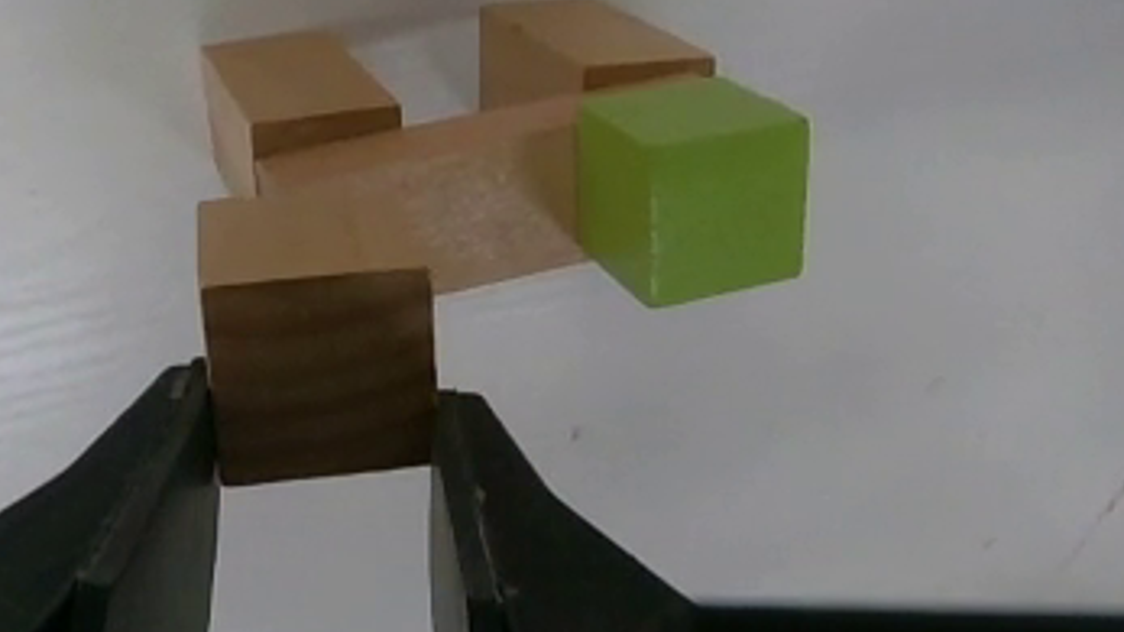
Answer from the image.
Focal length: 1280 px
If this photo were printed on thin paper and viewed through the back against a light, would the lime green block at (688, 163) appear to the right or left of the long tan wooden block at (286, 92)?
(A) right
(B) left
(B) left
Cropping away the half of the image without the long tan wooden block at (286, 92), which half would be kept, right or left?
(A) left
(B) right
(A) left
